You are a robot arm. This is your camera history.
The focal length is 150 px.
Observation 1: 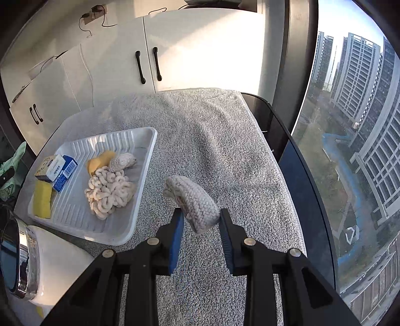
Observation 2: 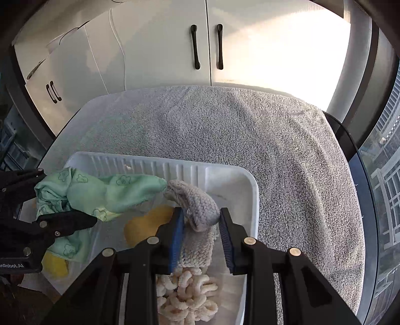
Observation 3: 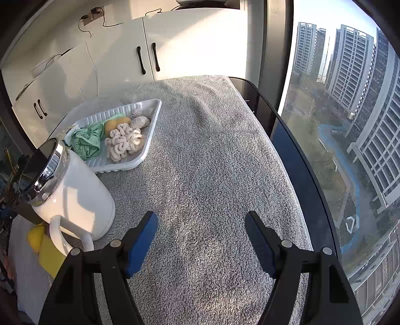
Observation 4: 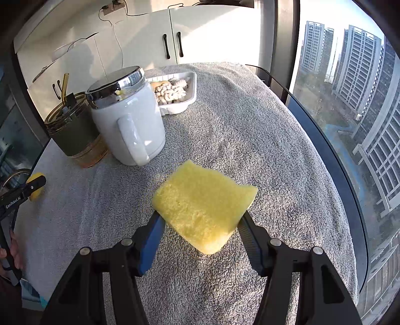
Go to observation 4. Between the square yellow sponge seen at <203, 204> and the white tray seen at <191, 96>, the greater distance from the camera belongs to the white tray.
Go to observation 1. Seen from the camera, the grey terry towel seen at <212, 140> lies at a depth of twenty-six centimetres.
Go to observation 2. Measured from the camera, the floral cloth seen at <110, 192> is eleven centimetres away.
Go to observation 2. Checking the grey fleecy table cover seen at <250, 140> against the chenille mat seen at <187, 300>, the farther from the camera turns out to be the grey fleecy table cover.
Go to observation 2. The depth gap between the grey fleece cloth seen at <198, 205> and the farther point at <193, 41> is sixteen centimetres.
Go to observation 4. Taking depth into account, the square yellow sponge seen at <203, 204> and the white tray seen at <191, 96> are twenty-two centimetres apart.
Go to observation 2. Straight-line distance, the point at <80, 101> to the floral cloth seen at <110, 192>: sixty-eight centimetres.
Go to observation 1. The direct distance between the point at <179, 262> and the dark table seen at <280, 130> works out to thirty-one centimetres.
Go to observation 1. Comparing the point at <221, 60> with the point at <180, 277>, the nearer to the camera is the point at <180, 277>.
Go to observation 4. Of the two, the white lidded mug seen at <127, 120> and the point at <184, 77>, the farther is the point at <184, 77>.
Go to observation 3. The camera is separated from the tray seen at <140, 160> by nineteen centimetres.
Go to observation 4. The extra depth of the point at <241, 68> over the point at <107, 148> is twenty-one centimetres.
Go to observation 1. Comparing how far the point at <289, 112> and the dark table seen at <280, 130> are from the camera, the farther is the point at <289, 112>.
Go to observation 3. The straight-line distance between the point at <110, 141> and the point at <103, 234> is fifteen centimetres.
